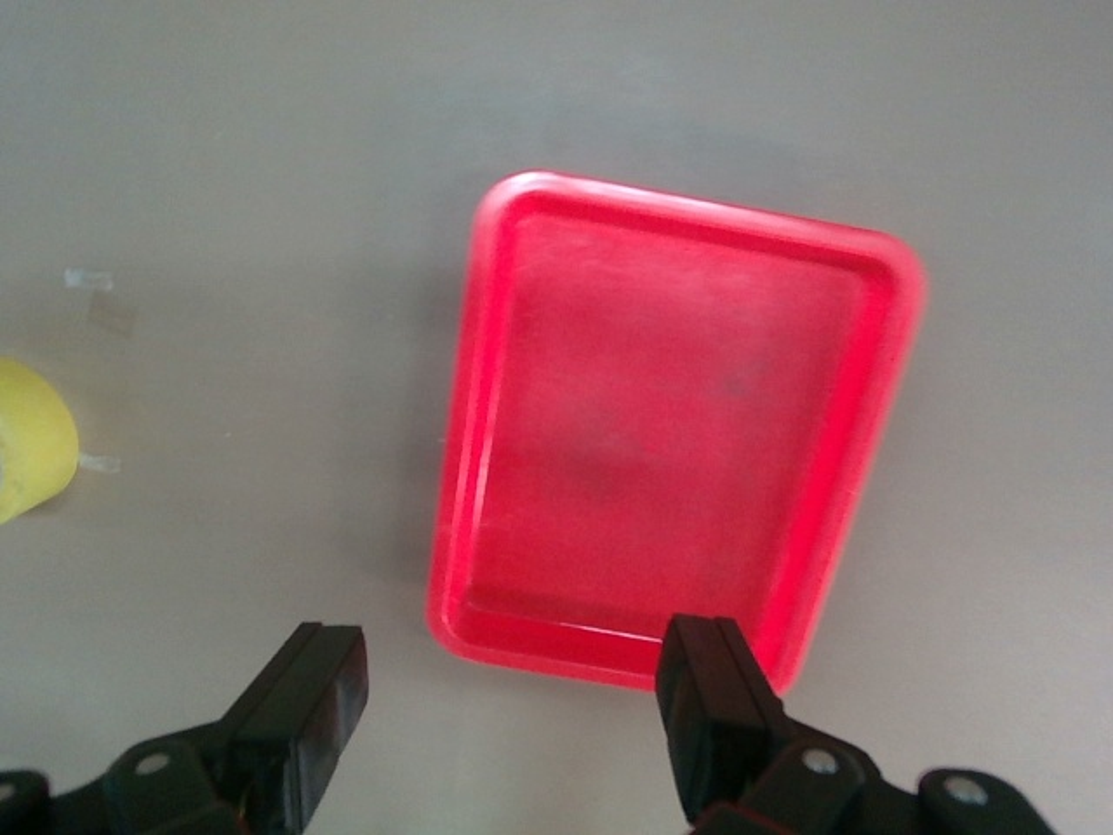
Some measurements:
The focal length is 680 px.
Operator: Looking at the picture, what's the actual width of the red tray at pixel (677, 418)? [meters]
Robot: Approximately 0.264 meters.
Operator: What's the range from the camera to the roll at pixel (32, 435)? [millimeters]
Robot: Approximately 441 millimeters.
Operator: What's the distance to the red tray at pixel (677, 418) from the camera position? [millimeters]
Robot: Approximately 446 millimeters.
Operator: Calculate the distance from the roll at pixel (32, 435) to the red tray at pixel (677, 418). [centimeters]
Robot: Approximately 42.7 centimeters.
